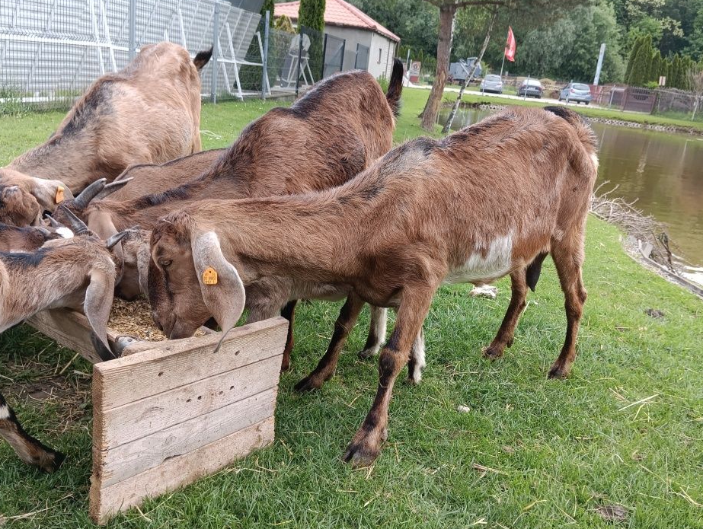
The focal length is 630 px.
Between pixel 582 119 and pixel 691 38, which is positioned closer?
pixel 582 119

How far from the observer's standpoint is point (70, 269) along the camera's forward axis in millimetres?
3133

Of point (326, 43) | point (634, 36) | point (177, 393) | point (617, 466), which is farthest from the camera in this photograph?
point (634, 36)

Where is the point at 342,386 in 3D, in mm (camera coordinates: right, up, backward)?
(-53, -723, -3753)

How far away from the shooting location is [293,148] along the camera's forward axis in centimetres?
417

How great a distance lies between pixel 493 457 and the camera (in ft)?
10.6

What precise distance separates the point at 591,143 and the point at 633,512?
8.09 feet

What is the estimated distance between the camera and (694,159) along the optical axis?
23191mm

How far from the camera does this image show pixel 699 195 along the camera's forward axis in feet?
52.3

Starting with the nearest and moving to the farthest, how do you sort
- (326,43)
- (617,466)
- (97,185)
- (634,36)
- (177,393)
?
(177,393), (617,466), (97,185), (326,43), (634,36)

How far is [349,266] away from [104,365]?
1.31 m

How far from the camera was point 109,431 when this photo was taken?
2264mm

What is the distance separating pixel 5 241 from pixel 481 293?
3.72 metres

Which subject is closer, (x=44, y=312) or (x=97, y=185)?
(x=44, y=312)

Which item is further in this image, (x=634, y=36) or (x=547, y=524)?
(x=634, y=36)

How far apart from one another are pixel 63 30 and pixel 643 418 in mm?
12496

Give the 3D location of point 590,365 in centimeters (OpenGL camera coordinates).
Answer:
(170, -72, -446)

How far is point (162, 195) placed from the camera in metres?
3.83

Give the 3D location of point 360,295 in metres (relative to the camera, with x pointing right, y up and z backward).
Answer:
(0.05, -0.16, -3.34)

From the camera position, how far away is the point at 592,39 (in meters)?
51.1

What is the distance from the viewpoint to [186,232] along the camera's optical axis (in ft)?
9.56

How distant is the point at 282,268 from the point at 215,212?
1.36 ft

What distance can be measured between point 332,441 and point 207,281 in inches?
42.3
